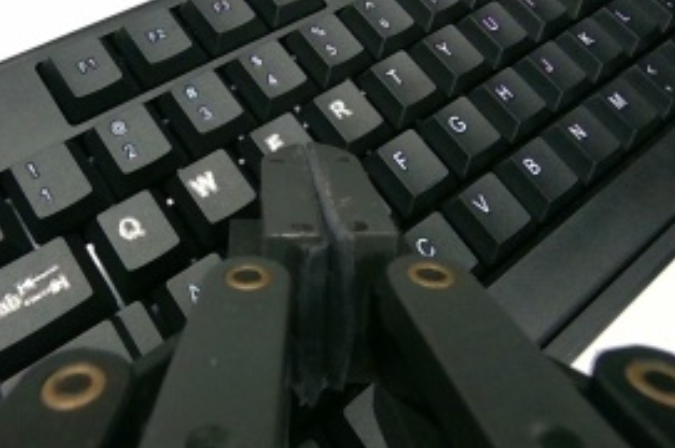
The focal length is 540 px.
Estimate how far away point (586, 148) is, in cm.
13.7
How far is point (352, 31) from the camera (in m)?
0.148
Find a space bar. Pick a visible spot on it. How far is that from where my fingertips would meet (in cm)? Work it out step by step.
Where the fingertips would meet: pixel (307, 188), depth ≈ 11.4 cm
Space bar: pixel (574, 260), depth ≈ 12.4 cm
Forward = object depth - fingertip depth = 12.4 - 11.4 = 1.0 cm
Right of the fingertips ≈ 6.2 cm
Down from the fingertips ≈ 1.7 cm
Straight-line distance = √(forward² + right² + down²) = √(1.0² + 6.2² + 1.7²) = 6.5 cm
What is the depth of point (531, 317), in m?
0.115
